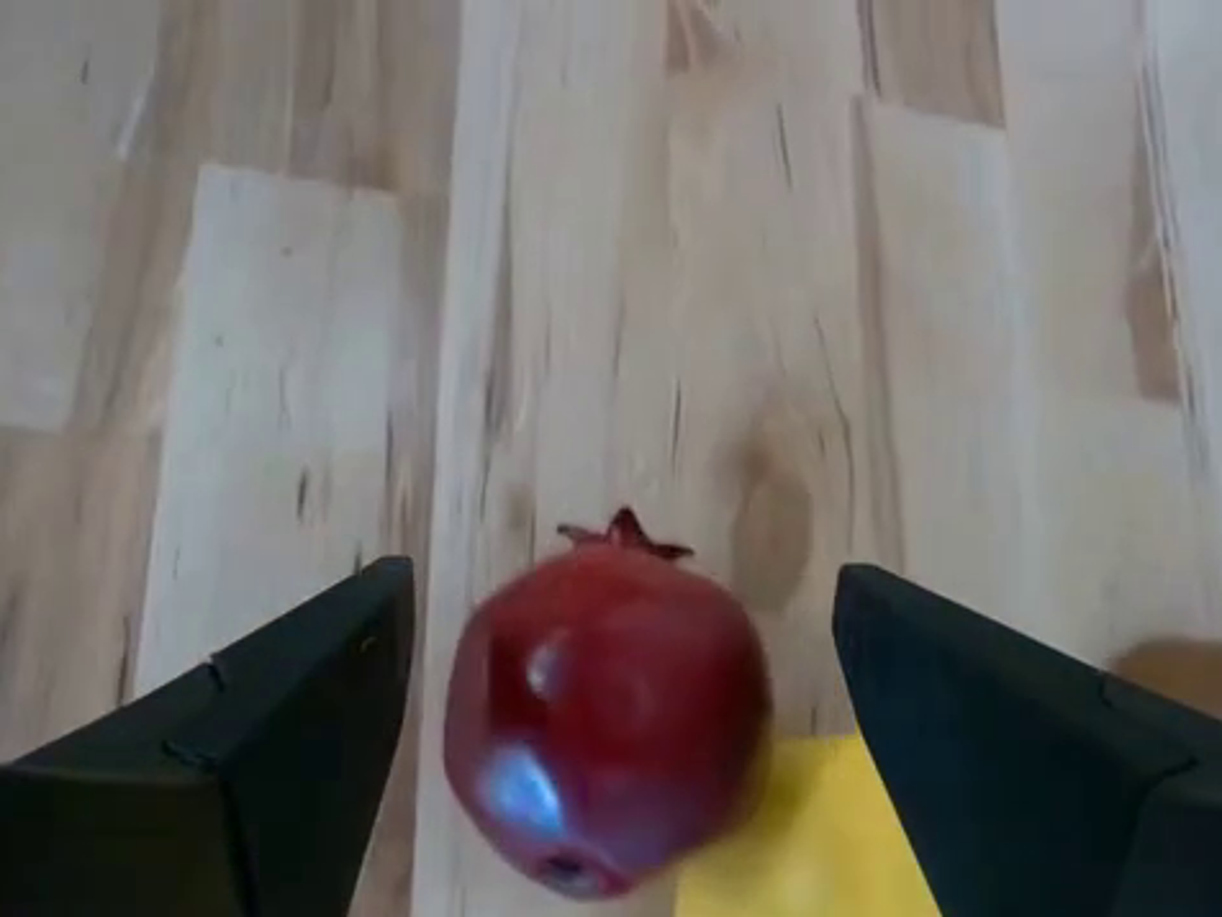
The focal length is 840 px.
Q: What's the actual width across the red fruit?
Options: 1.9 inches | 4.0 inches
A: 1.9 inches
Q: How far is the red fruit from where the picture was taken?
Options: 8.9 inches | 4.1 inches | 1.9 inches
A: 4.1 inches
